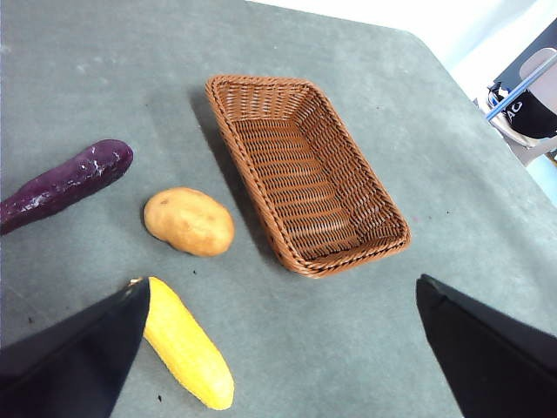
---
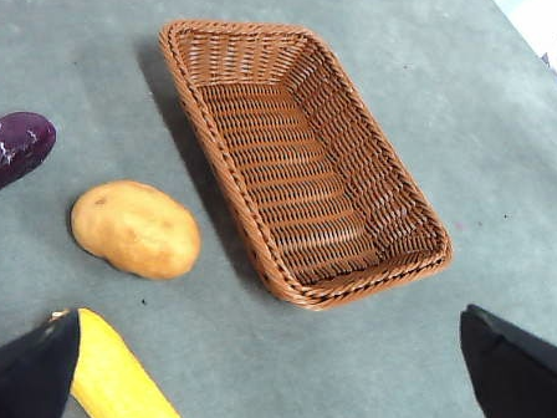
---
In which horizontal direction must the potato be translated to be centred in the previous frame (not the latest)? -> right
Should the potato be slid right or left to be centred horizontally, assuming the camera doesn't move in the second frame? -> right
